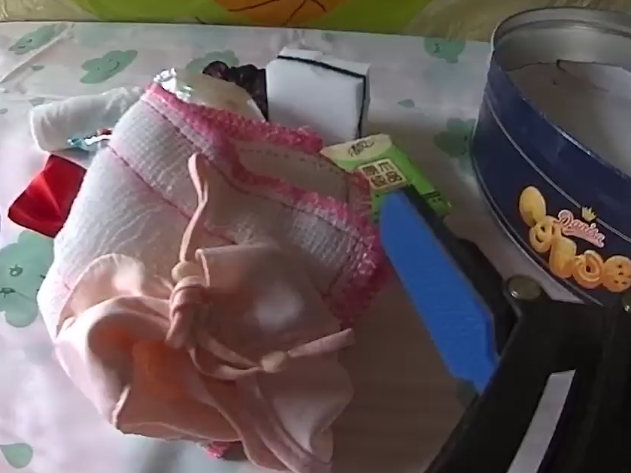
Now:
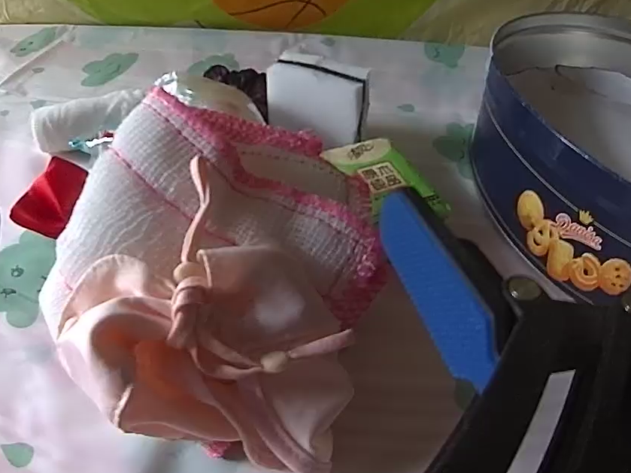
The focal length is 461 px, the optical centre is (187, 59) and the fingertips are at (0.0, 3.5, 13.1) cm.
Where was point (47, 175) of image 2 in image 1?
[45, 173]
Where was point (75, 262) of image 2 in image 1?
[73, 261]
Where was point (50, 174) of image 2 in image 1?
[48, 172]
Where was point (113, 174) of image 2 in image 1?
[110, 172]
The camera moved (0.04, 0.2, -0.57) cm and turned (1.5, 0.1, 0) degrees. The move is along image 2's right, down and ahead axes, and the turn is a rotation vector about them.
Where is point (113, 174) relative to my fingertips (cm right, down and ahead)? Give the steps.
Same point in image 1: (110, 172)
Lens distortion: small
Without the rotation = (110, 172) rotated by (-1.5, -0.1, 0) degrees = (109, 185)
Disparity in y = 185 − 174 = 11 px
Pixels from centre = 185 − 59 = 126 px
Depth = (focal length × move down − pixels from centre × move ahead) ÷ disparity = (461 × 0.2 − 126 × (-0.57)) ÷ 11 = (92.2 − (-71.82)) ÷ 11 = 164.02 ÷ 11 = 14.9 cm
Right of the camera = (x − centre x) × depth ÷ focal length = (113 − 187) × 14.9 ÷ 461 = -2.4 cm
Down from the camera = (y − centre y) × depth ÷ focal length = (174 − 59) × 14.9 ÷ 461 = 3.7 cm
Offset = (right, down, depth) − fingertips = (-2.4, 3.7, 14.9) − (0.0, 3.5, 13.1) = (-2.4, 0.2, 1.8) cm
Between the fingers? no
